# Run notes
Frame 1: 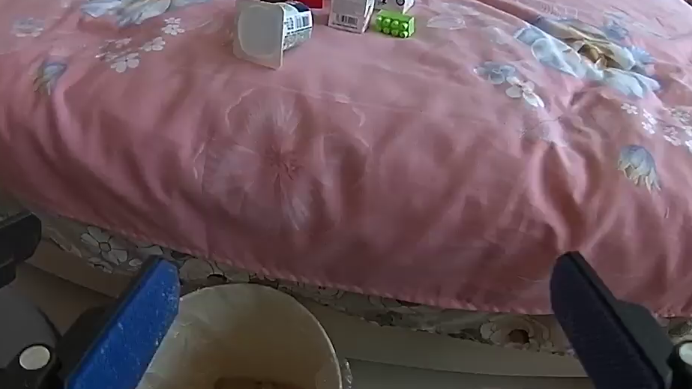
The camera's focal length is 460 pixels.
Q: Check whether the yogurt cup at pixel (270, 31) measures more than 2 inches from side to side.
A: Yep
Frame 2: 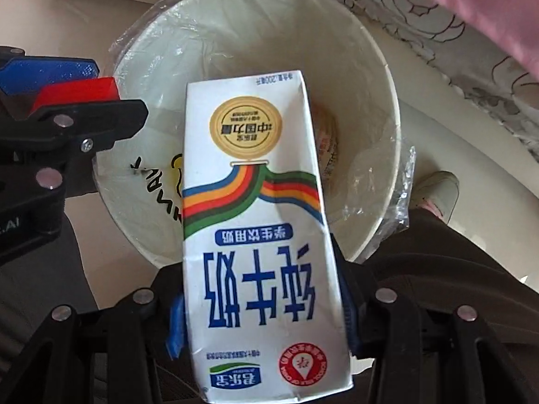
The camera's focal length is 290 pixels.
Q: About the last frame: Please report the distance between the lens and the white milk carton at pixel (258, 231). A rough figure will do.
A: Roughly 4 inches from the viewpoint.
